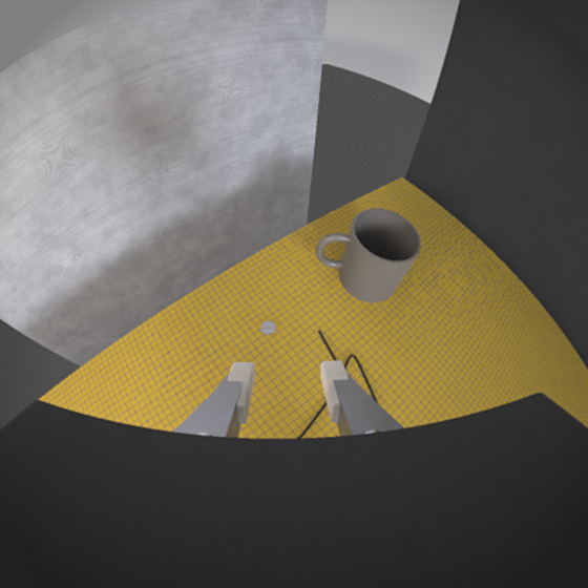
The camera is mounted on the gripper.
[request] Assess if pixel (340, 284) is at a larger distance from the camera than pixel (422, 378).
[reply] Yes.
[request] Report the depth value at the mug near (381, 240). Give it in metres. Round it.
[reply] 0.35 m.
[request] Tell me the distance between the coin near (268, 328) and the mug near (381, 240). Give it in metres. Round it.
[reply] 0.19 m.
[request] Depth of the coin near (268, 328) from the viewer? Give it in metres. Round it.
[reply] 0.32 m.
